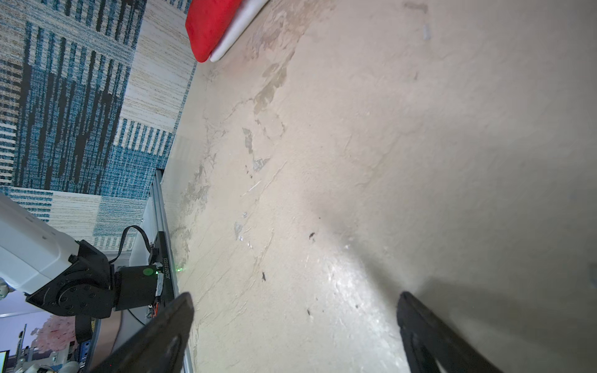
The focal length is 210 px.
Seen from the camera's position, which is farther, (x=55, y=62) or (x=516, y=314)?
(x=55, y=62)

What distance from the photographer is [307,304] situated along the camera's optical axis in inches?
5.72

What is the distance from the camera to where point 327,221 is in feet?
0.47

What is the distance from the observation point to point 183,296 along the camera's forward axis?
0.284ft

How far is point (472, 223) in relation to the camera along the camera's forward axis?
89mm

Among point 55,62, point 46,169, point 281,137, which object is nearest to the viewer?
point 281,137

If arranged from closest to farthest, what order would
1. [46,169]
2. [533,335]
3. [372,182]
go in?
[533,335] < [372,182] < [46,169]

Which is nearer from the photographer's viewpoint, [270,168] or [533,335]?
[533,335]

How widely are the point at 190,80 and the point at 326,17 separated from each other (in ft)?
1.52

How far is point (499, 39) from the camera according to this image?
0.09 meters

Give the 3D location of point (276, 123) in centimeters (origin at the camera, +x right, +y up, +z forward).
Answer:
(-1.8, 5.5, 20.3)

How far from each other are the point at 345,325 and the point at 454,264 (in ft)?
0.22

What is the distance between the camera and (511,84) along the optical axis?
8.7cm

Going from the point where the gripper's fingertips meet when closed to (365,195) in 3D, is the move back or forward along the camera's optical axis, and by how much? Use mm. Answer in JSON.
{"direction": "forward", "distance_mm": 32}

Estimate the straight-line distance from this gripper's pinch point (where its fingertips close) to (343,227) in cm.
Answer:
5.6

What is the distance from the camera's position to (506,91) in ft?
0.29

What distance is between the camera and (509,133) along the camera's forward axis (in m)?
0.09

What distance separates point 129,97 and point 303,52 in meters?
0.48

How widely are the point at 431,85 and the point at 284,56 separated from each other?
15.0 cm

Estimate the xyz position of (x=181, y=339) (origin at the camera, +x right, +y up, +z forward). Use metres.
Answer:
(-0.046, -0.059, 0.084)

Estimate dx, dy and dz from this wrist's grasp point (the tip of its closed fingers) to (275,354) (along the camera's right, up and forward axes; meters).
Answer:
(-0.014, -0.071, 0.065)

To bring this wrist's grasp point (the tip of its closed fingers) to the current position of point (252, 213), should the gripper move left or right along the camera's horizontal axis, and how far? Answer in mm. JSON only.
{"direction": "left", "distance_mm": 42}

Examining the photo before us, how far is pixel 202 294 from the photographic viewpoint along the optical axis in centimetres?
26.5

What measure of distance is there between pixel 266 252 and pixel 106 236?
2.235ft

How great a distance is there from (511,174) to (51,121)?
69.3 cm

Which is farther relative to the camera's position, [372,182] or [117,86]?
[117,86]

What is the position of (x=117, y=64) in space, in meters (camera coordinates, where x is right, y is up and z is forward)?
(-0.372, 0.236, 0.438)
